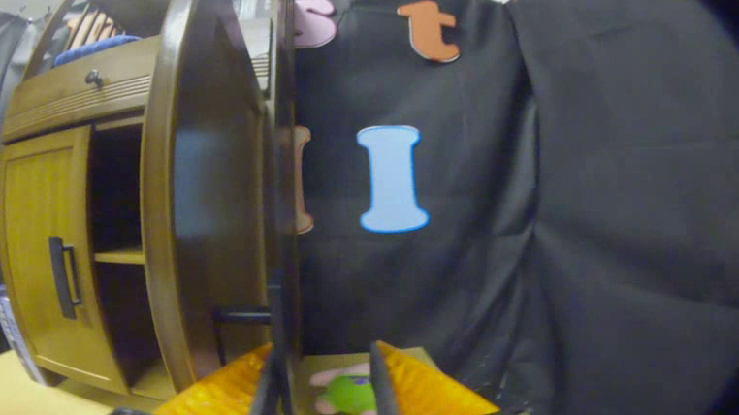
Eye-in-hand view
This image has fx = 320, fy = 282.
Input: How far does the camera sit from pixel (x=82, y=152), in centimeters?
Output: ~30.8 centimeters
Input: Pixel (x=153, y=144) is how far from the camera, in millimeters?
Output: ~87 millimeters
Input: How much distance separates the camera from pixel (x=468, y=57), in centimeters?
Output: ~85.8 centimeters
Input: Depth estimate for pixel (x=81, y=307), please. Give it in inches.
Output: ~11.8 inches
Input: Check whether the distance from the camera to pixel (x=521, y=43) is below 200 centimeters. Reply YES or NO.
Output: YES
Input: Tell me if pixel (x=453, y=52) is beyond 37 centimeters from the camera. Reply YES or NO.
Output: YES
